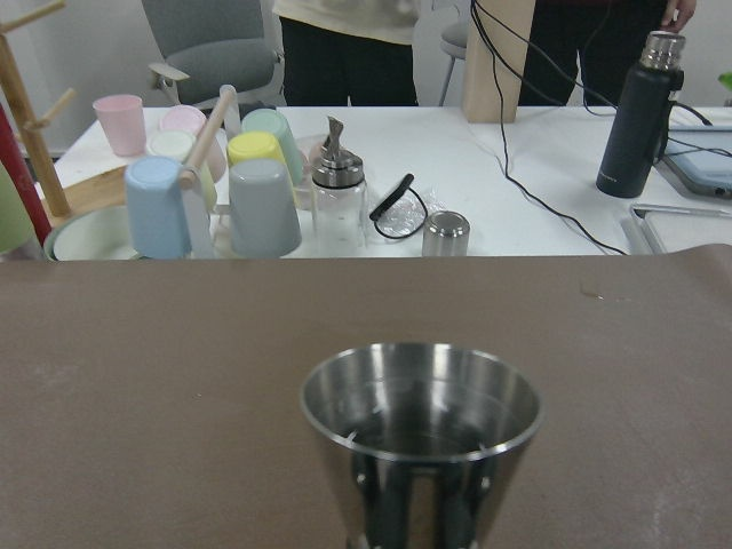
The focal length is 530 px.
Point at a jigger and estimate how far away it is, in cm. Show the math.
Pixel: (438, 477)
Endpoints: (319, 446), (526, 446)
Span in the image = 526 - 319 = 207 px
True span: about 7.1 cm
Depth = focal length * true span / span in the image = 530 * 7.1 / 207 = 18.2 cm
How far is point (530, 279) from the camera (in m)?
0.47
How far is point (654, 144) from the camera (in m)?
0.76
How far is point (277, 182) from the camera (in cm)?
50.6
